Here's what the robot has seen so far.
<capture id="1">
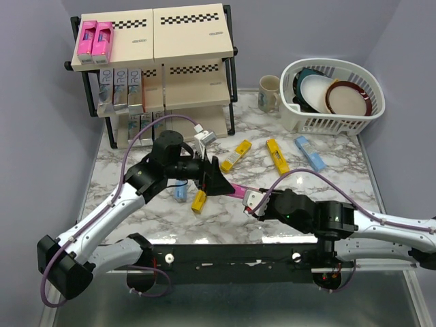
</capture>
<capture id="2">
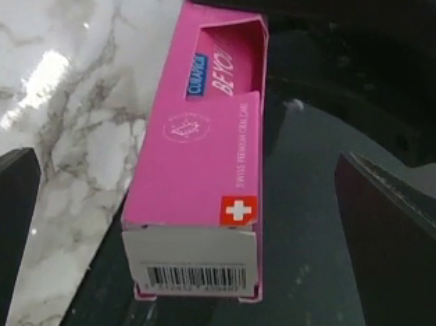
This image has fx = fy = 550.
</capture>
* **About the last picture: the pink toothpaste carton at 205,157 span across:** 37 mm
